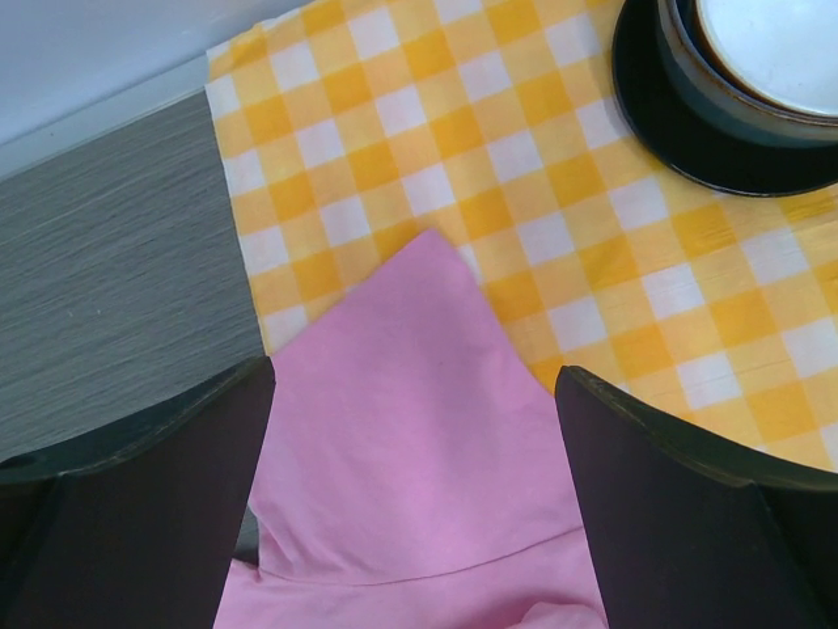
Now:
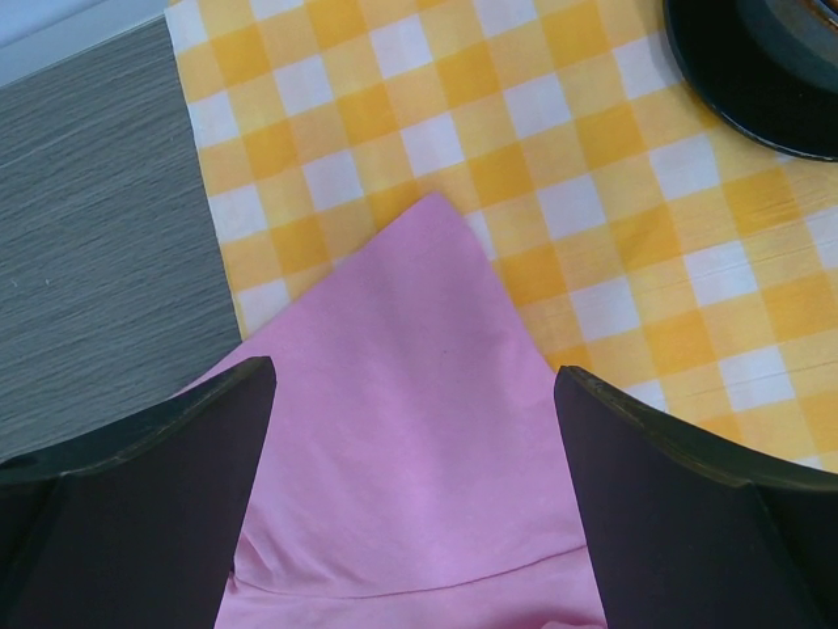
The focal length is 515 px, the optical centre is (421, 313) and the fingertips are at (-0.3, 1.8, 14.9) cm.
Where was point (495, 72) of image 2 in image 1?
[479, 129]
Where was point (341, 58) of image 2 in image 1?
[350, 120]
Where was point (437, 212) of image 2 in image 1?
[433, 245]
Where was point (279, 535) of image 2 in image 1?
[298, 529]
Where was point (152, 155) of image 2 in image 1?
[191, 202]
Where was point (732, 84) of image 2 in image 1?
[671, 136]
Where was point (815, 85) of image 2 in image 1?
[731, 136]
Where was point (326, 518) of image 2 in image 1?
[340, 513]
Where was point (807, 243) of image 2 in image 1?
[743, 264]
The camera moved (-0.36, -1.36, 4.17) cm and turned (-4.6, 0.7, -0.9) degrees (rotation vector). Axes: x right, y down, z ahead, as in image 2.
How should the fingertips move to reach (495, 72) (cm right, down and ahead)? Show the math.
In image 1: (479, 129)
Lens distortion: small
Without the rotation = (479, 129) rotated by (4.6, -0.7, 0.9) degrees = (478, 82)
Disparity in x = 478 - 495 = -17 px
Pixels from centre = 478 - 421 = 57 px
Depth = (focal length * move right - pixels from centre * move ahead) / disparity = (515 * (-0.36) - 57 * 4.17) / (-17) = (-185.4 - 237.69) / (-17) = -423.09 / (-17) = 24.9 cm
Right of the camera = (x - centre x) * depth / focal length = (495 - 421) * 24.9 / 515 = 3.6 cm
Down from the camera = (y - centre y) * depth / focal length = (72 - 313) * 24.9 / 515 = -11.7 cm
From the fingertips = (right, down, depth) - fingertips = (3.6, -11.7, 24.9) - (-0.3, 1.8, 14.9) = (3.9, -13.5, 10.0) cm
Would closing now pinch that exact spot? no
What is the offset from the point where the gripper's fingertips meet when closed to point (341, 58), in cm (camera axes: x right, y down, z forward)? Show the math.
In image 1: (350, 120)
Lens distortion: small
Without the rotation = (350, 120) rotated by (4.6, -0.7, 0.9) degrees = (344, 70)
Disparity in y = 70 - 58 = 12 px
Pixels from centre = 70 - 313 = -243 px
Depth = (focal length * move down - pixels from centre * move ahead) / disparity = (515 * (-1.36) - (-243) * 4.17) / 12 = (-700.4 - (-1013.31)) / 12 = 312.91 / 12 = 26.1 cm
Right of the camera: about -4.1 cm
Down from the camera: about -13.1 cm
From the fingertips = (right, down, depth) - fingertips = (-4.1, -13.1, 26.1) - (-0.3, 1.8, 14.9) = (-3.8, -14.9, 11.2) cm
Would closing now pinch that exact spot? no
